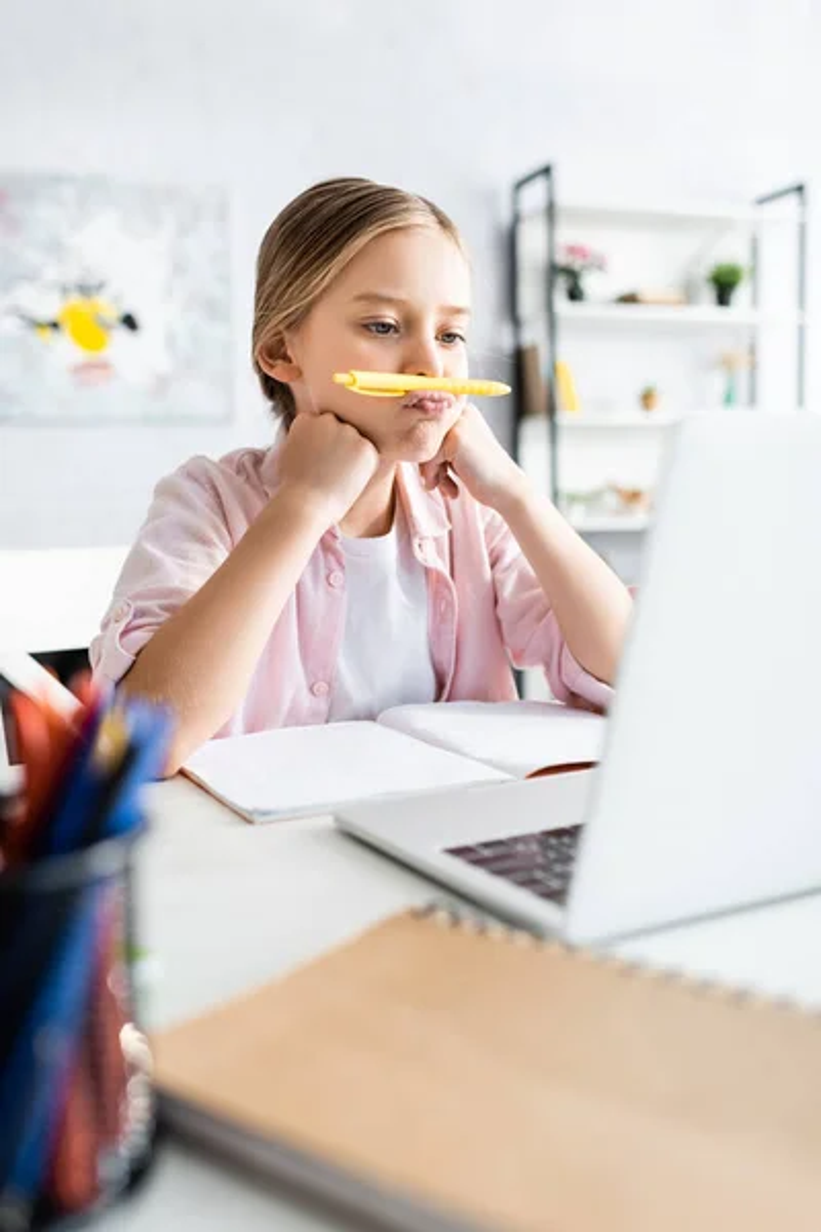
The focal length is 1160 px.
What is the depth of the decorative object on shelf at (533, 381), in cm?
352.1
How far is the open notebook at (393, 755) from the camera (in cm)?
84.1
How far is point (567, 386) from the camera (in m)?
3.518
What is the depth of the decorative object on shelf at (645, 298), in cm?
362.5
